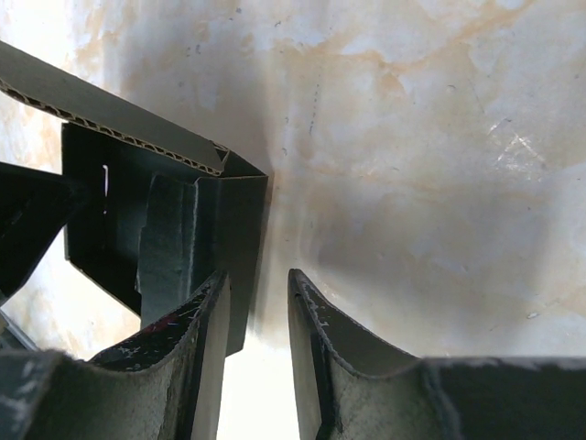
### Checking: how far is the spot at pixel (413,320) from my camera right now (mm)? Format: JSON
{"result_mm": 134}

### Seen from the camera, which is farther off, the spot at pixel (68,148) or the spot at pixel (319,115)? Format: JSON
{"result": "spot at pixel (68,148)"}

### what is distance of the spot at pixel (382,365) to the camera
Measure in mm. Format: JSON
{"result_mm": 69}

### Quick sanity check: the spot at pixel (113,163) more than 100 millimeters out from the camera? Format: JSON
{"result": true}

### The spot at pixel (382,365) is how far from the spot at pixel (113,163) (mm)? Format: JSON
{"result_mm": 198}

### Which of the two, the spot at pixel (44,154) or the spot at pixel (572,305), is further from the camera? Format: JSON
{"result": "spot at pixel (44,154)"}

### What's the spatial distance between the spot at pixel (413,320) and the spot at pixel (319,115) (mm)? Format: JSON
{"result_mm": 78}

